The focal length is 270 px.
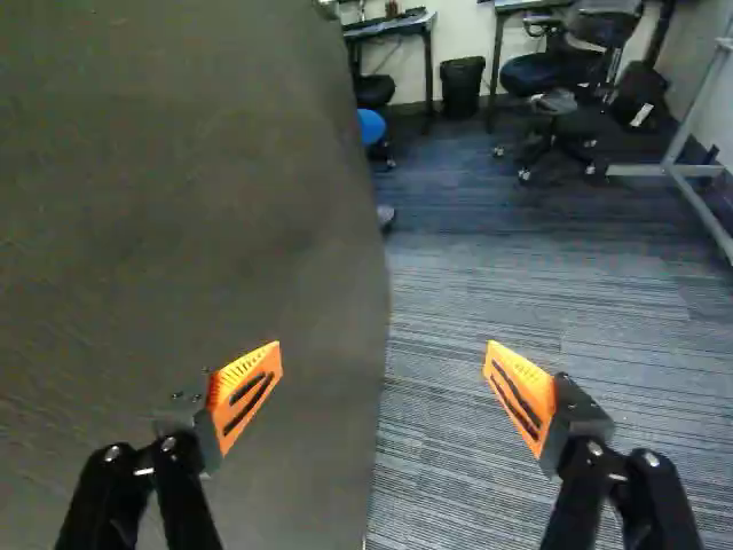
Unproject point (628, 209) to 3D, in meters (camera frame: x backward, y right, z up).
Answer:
(-1.378, 1.289, 0.401)

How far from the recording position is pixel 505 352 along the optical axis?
0.159m

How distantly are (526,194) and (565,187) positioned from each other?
222 millimetres

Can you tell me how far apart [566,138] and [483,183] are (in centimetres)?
72.2

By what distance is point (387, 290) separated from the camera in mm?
1099

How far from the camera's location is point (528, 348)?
1.006 metres

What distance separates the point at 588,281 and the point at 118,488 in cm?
144.5

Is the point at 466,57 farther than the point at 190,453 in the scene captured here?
Yes

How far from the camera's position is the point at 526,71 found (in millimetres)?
1418

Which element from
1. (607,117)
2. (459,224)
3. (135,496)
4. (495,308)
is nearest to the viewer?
(135,496)

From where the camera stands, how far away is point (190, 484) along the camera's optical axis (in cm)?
9.1

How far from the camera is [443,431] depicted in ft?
2.890

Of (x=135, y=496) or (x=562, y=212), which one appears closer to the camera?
(x=135, y=496)

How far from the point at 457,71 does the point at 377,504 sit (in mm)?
2915

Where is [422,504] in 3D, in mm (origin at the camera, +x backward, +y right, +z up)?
(-770, 128, -618)

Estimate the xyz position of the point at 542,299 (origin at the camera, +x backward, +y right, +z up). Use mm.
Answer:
(-1128, 684, -51)

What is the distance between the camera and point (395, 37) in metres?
2.366

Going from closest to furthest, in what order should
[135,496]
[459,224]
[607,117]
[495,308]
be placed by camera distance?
[135,496] < [495,308] < [459,224] < [607,117]

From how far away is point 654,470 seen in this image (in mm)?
93

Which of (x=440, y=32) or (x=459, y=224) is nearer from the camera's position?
(x=459, y=224)

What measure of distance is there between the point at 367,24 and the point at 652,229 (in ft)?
8.076

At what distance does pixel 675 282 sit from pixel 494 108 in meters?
2.065

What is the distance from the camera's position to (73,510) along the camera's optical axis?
3.10 inches
